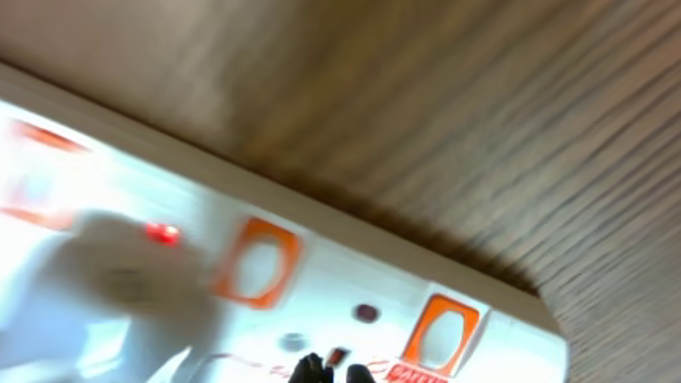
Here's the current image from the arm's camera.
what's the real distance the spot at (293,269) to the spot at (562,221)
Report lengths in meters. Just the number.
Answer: 0.082
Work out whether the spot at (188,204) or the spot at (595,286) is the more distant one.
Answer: spot at (595,286)
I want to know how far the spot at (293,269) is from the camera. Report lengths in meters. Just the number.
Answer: 0.130
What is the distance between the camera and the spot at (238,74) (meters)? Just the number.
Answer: 0.131
